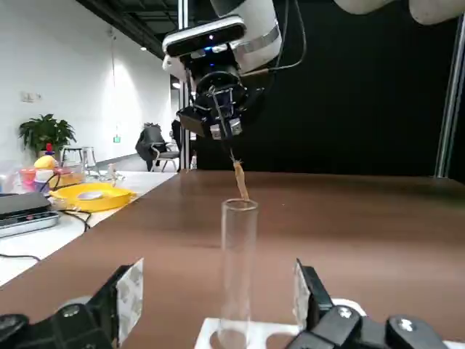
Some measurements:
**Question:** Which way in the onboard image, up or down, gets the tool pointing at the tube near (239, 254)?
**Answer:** The answer is up.

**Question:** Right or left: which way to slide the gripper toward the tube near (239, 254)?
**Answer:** Right, I think.

